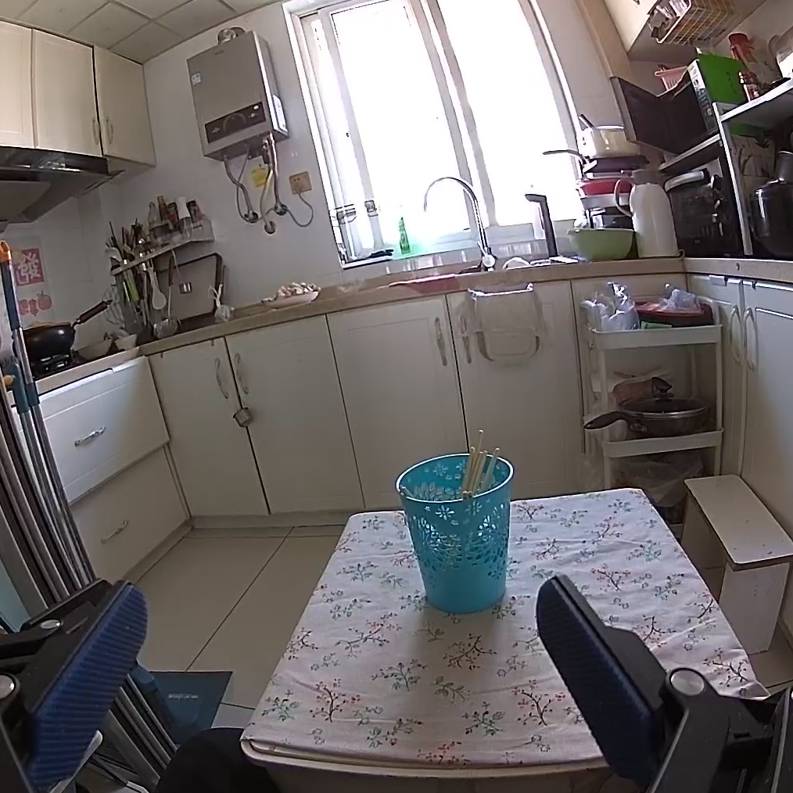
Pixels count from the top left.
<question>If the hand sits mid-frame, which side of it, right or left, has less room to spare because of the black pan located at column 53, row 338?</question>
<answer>left</answer>
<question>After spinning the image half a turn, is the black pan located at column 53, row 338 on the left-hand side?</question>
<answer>no</answer>
